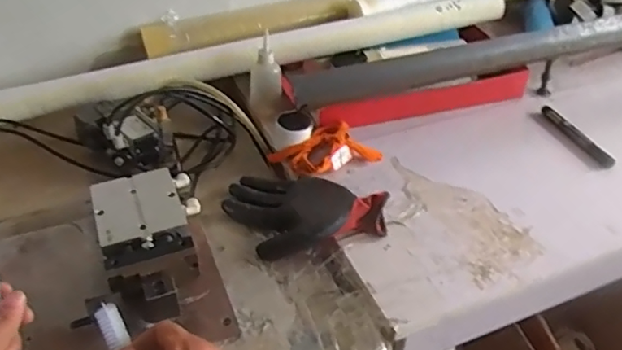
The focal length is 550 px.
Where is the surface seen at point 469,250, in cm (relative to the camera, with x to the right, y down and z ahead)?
(18.8, 8.9, 65.7)

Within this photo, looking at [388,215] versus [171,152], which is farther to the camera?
[171,152]

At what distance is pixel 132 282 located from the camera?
1.896 feet

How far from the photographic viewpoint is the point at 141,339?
49.8 cm

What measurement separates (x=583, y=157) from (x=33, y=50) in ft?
3.116

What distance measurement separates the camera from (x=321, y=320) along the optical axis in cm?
59.1

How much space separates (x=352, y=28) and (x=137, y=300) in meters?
0.574

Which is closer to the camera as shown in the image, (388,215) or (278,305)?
(278,305)

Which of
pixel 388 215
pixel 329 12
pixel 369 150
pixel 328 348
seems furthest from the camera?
pixel 329 12

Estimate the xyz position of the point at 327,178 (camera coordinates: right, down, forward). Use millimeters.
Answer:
(22, 5, 741)

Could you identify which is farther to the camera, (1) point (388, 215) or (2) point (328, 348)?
(1) point (388, 215)

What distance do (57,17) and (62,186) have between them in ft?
1.220

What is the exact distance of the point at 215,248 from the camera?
2.222 feet

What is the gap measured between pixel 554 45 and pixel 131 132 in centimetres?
68.2

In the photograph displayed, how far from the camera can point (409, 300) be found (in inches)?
23.31

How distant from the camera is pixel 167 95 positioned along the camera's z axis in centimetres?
75.3

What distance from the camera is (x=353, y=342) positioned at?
56.8cm

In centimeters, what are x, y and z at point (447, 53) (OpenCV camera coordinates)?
(20.8, -18.5, 84.2)

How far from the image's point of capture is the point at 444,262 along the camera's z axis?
642 mm

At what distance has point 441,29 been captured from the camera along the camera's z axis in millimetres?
968

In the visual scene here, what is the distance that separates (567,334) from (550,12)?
765 millimetres

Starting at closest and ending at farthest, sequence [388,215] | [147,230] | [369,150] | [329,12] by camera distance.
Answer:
[147,230] < [388,215] < [369,150] < [329,12]

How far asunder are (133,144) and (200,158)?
0.103 metres
